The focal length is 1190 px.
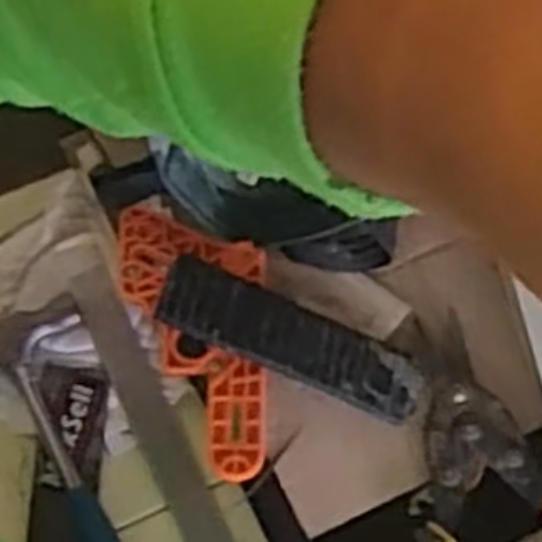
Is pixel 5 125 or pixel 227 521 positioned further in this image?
pixel 5 125

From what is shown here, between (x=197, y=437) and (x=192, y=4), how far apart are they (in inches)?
22.14

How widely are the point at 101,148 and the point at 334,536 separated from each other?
29.9 cm

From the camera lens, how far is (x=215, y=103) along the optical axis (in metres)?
0.22

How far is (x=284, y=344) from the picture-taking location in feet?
2.41

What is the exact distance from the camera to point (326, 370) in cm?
73.7

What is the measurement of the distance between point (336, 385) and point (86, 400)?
162 mm

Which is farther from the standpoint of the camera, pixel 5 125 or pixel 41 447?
pixel 5 125

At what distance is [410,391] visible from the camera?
74.8 cm

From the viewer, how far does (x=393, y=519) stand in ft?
2.44

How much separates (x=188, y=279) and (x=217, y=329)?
3.6 cm

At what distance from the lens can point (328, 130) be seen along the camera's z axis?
0.642 ft

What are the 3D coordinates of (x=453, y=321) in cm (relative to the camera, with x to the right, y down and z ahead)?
(12.0, 3.3, 78.2)

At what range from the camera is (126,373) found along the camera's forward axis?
30.14 inches

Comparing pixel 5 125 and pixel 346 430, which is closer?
pixel 346 430

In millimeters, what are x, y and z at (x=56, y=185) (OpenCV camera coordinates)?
(-146, -58, 808)

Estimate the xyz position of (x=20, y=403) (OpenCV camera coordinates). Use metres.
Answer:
(-0.161, 0.085, 0.759)

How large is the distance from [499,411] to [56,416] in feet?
0.92

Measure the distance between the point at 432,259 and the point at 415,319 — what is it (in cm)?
5.4

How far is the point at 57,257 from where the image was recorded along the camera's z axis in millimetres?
782

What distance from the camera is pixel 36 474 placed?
2.413 feet
